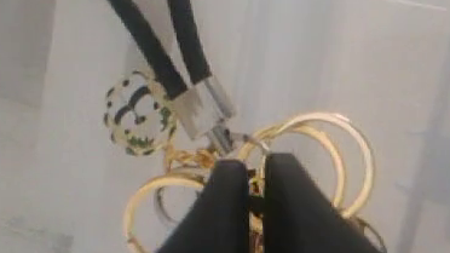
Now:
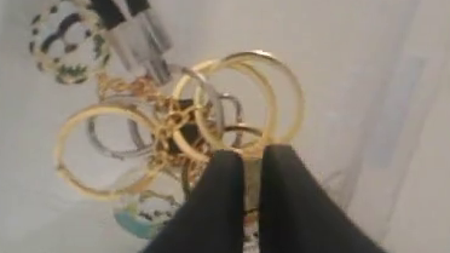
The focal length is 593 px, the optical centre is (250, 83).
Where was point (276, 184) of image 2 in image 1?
on the gripper
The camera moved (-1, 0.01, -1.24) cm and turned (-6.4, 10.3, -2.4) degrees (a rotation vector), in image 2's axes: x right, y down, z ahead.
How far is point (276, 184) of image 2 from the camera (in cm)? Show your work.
Match in image 1: it moves with the camera, so can't triangulate
Estimated depth: about 10.7 cm
